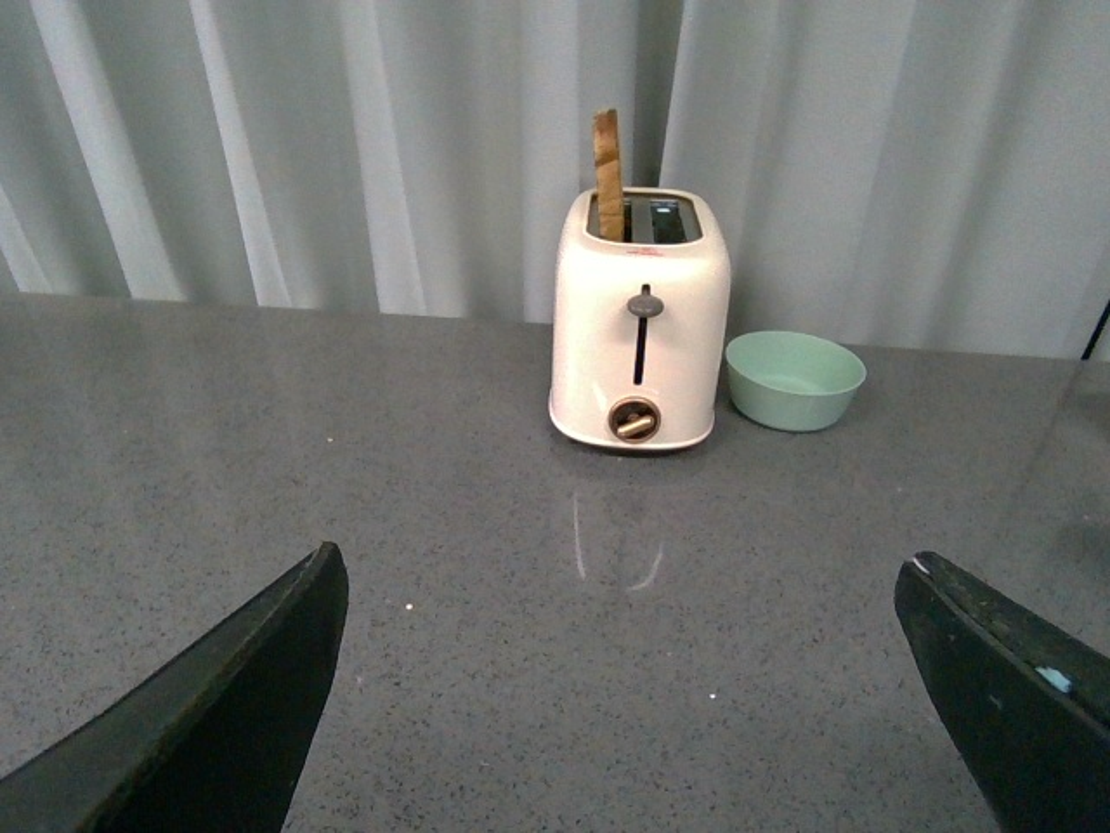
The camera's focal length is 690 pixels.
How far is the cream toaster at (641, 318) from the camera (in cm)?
50.2
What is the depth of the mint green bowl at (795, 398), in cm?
60.0
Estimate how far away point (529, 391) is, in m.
0.65
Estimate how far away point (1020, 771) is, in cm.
7.7
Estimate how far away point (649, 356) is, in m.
0.49
